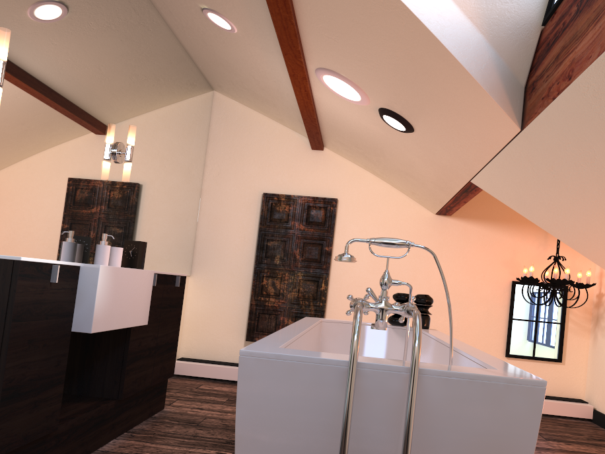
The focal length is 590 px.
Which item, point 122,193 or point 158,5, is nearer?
point 122,193

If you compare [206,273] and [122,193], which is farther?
[206,273]

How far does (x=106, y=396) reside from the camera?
2.85m

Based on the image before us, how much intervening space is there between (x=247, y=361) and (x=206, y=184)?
3.79m

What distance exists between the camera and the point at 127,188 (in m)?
3.58

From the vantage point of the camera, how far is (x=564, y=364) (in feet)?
15.6

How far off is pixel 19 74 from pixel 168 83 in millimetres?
1790

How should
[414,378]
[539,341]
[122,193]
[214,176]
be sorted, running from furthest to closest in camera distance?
[214,176] → [539,341] → [122,193] → [414,378]

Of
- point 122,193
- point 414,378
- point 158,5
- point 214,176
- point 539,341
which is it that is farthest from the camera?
point 214,176

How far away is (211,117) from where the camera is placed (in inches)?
208

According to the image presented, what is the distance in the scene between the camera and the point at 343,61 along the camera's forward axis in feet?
9.79

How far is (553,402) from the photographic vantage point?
177 inches

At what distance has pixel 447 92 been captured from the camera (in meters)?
2.56

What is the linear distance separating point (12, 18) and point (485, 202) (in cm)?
379

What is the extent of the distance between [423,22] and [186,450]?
2.17 meters

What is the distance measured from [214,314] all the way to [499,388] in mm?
3797

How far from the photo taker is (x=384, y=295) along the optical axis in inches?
70.9

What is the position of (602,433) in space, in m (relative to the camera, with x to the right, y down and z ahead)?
(2.13, 1.47, 4.08)

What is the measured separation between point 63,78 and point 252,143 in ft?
8.34

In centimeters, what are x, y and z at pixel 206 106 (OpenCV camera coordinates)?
(-83, -103, 513)

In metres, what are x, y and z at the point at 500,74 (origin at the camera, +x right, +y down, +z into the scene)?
(0.79, -0.61, 2.37)

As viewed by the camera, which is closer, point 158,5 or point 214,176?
point 158,5

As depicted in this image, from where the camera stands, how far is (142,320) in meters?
2.79
